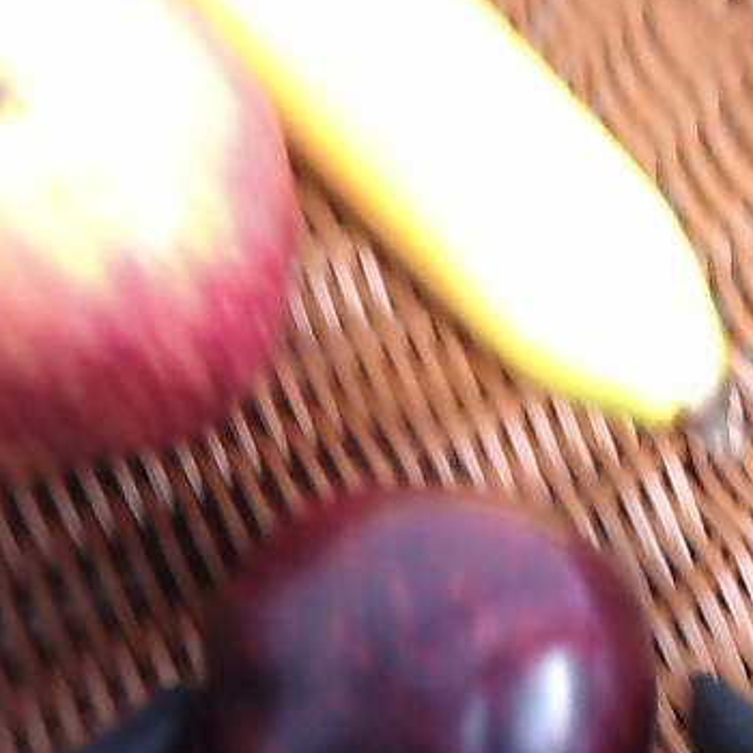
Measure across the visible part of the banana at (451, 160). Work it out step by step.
Real size ~ 4.0 cm
Endpoints: (372, 234), (550, 68)
Size in the image = sqrt((550 - 372)**2 + (234 - 68)**2) = 243 px
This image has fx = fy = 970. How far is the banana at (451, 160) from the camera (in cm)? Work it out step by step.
Distance = focal length * real size / size in the image = 970 * 4.0 / 243 = 16.0 cm
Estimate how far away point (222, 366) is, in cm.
13.2
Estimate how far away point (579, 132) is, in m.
0.153
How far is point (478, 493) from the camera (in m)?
0.116
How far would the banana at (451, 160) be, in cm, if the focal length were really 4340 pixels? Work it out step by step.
Distance = focal length * real size / size in the image = 4340 * 4.0 / 243 = 71.4 cm
